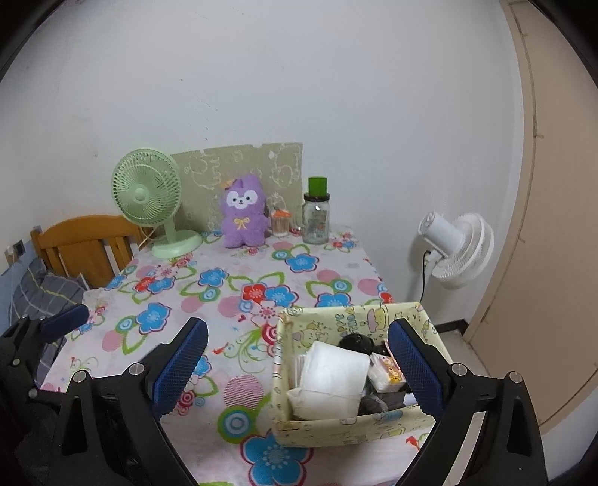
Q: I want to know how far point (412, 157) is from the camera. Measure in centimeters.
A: 67.4 centimeters.
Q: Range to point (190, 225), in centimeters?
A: 75.2 centimeters.
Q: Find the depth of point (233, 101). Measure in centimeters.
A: 56.6 centimeters.
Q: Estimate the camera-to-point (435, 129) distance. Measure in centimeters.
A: 61.8 centimeters.
